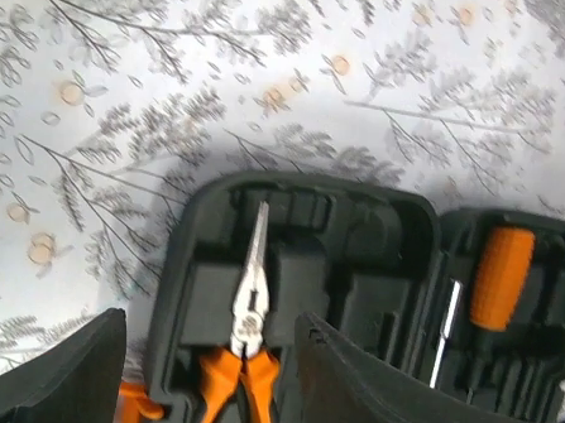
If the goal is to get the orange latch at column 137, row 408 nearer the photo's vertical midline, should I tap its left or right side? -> Left.
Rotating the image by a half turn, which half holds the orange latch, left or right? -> Right.
